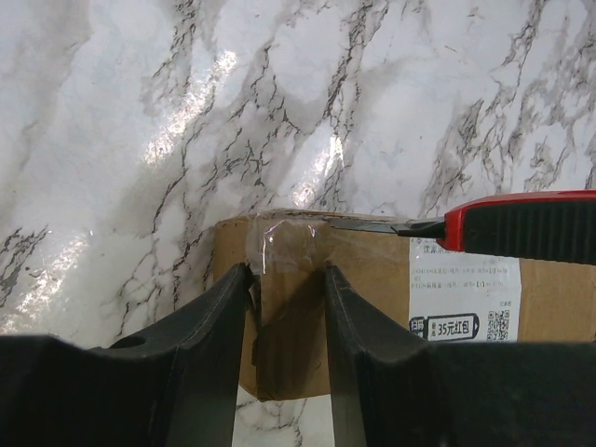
Which statement about distance from the camera is true: the white label located at (x=464, y=295) is nearer or the red-and-black utility knife located at (x=535, y=225) is nearer?
A. the white label is nearer
B. the red-and-black utility knife is nearer
B

Which side of the gripper, right or left, faces toward the red-and-black utility knife located at (x=535, y=225) in the camera image?
A. right
B. left
A

Would the red-and-black utility knife located at (x=535, y=225) need a longer hook than the white label located at (x=464, y=295) to pull it in to the camera?
A. no
B. yes
A

Would telling the robot to swing its gripper leftward in the camera frame send it away from it or toward it, with respect to the white label located at (x=464, y=295)?
A. toward it
B. away from it
B

From the camera's view, which side of the gripper, right or left, is opposite the side the white label located at (x=464, y=295) is on?
A. right
B. left
B

